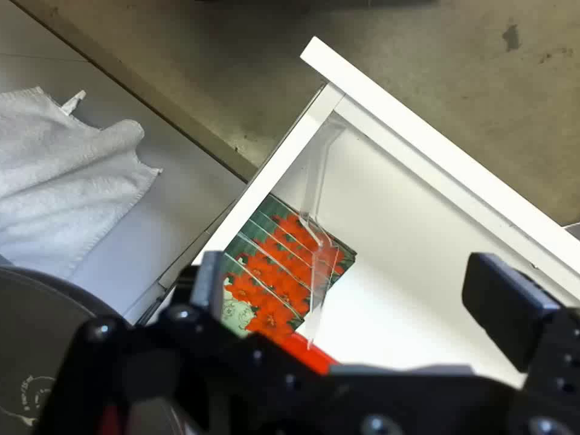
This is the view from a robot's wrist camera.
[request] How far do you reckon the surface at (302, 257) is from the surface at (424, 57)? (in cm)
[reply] approx 77.3 cm
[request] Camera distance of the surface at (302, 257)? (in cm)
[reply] Depth: 51.1 cm.
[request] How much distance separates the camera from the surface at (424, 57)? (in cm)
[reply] Close to 108.1 cm.
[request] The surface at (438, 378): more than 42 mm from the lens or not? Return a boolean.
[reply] true
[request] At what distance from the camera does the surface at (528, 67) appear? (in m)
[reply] Estimated at 1.048 m.
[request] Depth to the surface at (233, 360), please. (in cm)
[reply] That's 9.1 cm.
